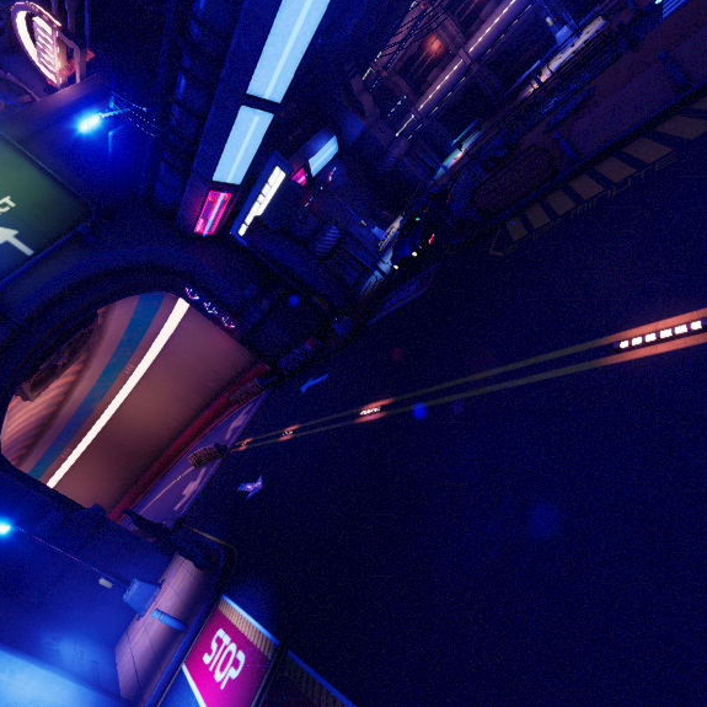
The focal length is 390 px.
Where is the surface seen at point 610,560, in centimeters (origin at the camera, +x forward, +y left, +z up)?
(452, -289, -233)

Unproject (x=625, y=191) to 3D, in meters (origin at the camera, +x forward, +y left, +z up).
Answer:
(9.17, -6.30, 3.77)

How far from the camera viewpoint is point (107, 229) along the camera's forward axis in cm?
1983

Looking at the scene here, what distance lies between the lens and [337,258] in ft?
78.7

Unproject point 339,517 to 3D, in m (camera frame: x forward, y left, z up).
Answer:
(9.45, 0.33, -3.89)

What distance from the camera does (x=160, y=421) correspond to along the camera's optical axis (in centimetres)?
3951

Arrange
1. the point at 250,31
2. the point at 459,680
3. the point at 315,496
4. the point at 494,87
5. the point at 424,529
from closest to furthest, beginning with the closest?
1. the point at 459,680
2. the point at 424,529
3. the point at 315,496
4. the point at 250,31
5. the point at 494,87

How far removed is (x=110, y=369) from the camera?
114 feet

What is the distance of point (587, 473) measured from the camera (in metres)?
5.39

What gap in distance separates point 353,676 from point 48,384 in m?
27.4

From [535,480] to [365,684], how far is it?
3.93 metres

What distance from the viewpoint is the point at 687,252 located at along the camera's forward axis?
655cm

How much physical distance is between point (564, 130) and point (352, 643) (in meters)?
17.1

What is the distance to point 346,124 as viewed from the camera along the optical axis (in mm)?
30203

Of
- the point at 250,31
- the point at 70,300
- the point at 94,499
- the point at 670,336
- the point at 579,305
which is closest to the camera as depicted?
the point at 670,336

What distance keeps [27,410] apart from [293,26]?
108 feet

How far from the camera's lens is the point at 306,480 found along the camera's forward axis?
40.4ft

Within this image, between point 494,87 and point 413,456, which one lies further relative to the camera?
point 494,87

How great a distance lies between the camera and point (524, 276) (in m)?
10.2

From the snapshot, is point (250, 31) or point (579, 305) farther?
point (250, 31)

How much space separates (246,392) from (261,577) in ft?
69.4

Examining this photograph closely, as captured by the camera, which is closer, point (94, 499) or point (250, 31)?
point (250, 31)

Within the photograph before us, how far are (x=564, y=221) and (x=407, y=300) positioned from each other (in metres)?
6.88
